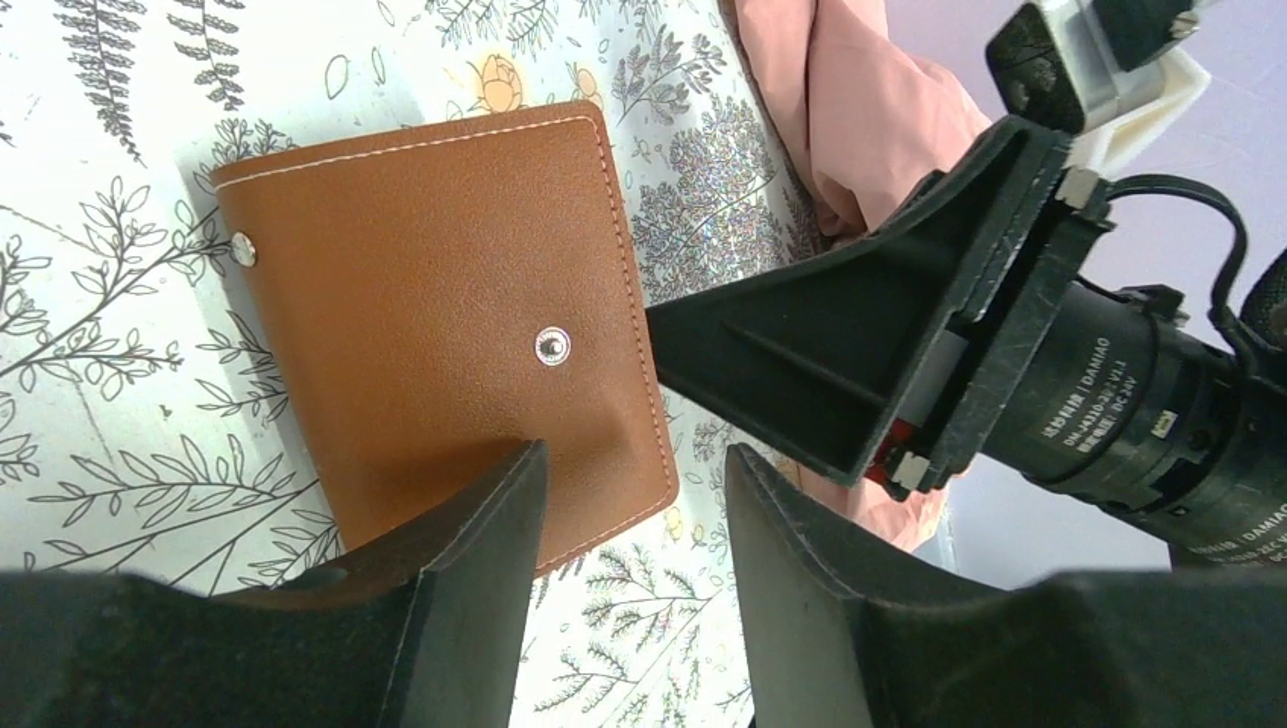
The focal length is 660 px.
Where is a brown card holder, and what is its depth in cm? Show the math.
Location: (440, 235)
Opposite edges: (288, 389), (642, 312)
Apparent size = sqrt((642 - 288)^2 + (389 - 312)^2) = 362 px
Physical size ≈ 7.9 cm
Distance from the camera = focal length * physical size / apparent size = 660 * 7.9 / 362 = 14.4 cm
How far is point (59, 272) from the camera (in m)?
0.111
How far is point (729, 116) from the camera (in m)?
0.325
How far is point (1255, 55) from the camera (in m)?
0.389
